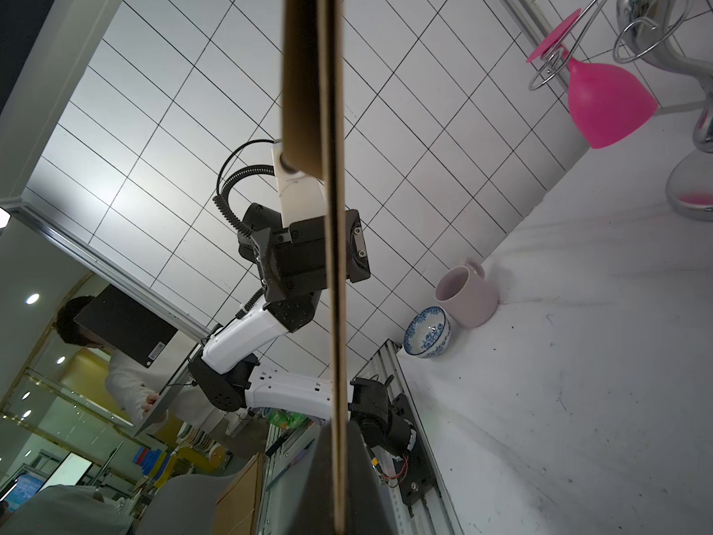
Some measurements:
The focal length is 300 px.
**Question:** Work out how far the point at (243, 276) is from the camera's viewpoint. [cm] Just the number.
**Answer:** 77.6

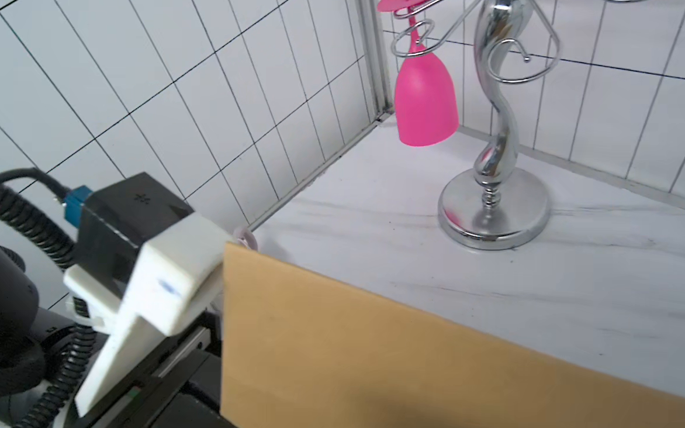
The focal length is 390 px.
**Question:** Work out how far the point at (306, 21) is from the camera's viewpoint. [cm] Just the number.
**Answer:** 73.1

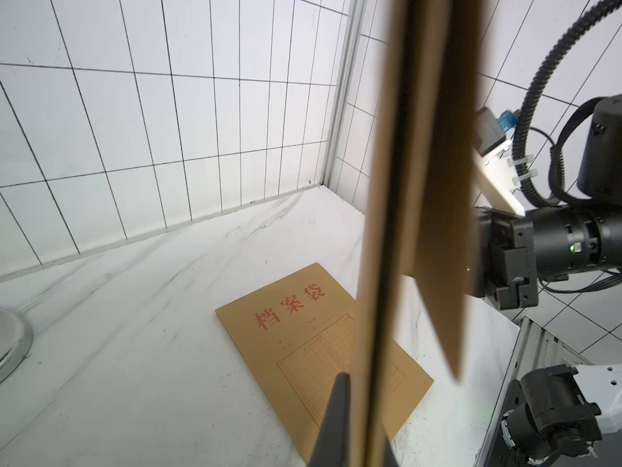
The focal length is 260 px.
**Question:** Work out how far the point at (362, 396) is from the camera's viewpoint. [cm] Just the number.
**Answer:** 6.2

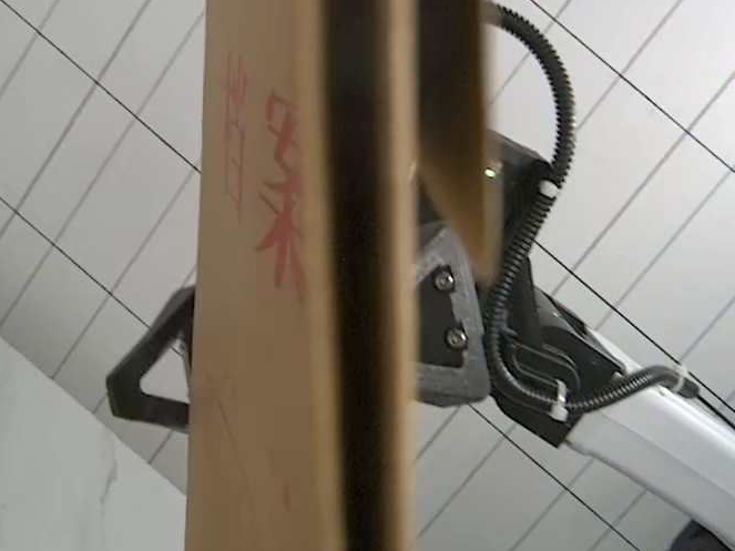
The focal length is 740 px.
**Question:** Work out how far the point at (69, 541) is from the camera's viewpoint. [cm] Just the number.
**Answer:** 63.9

